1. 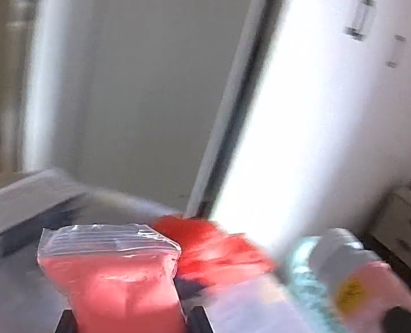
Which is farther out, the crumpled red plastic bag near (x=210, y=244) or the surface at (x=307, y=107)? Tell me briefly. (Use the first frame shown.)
I think the surface at (x=307, y=107).
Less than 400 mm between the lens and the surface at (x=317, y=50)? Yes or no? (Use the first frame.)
No.
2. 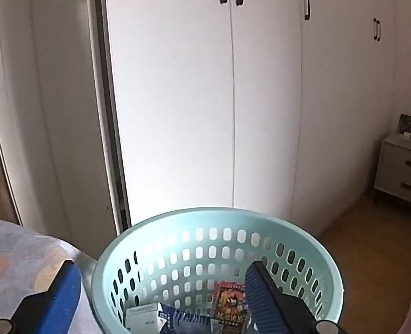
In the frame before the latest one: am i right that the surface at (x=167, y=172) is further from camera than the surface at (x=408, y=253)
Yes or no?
No.
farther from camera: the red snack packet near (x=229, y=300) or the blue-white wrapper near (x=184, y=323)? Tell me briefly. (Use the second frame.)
The red snack packet.
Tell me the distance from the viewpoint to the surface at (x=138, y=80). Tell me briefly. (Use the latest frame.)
Estimated at 581 mm.
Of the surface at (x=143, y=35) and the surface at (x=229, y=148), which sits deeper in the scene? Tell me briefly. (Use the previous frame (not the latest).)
The surface at (x=143, y=35) is deeper.
